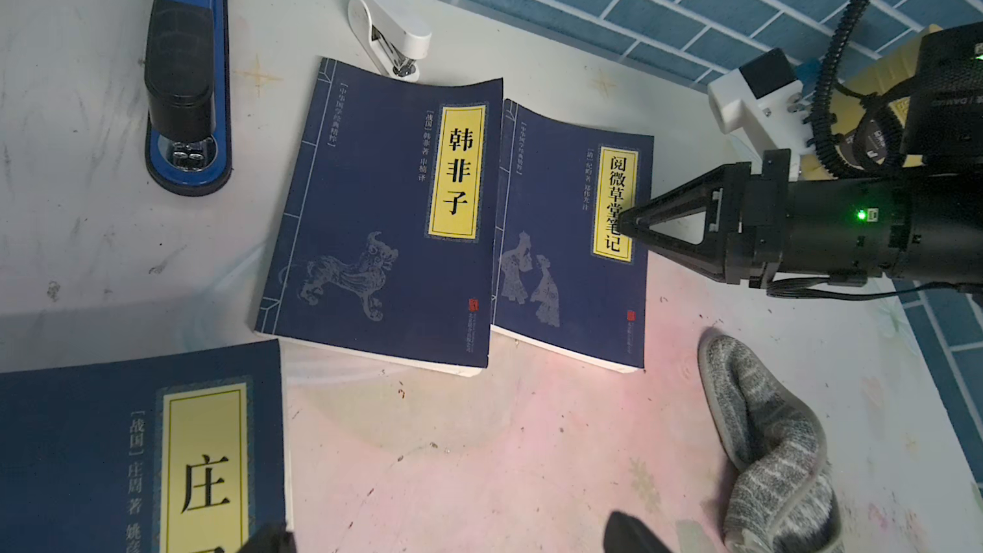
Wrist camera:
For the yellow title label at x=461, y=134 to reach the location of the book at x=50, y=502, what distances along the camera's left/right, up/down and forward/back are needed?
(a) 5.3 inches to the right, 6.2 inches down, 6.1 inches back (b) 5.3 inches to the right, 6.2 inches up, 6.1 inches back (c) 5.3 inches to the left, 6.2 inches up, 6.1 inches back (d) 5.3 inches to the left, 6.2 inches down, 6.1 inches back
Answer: (d)
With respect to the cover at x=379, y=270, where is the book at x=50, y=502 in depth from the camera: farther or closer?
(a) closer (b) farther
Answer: (a)
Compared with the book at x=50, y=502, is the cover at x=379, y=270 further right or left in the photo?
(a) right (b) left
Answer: (a)
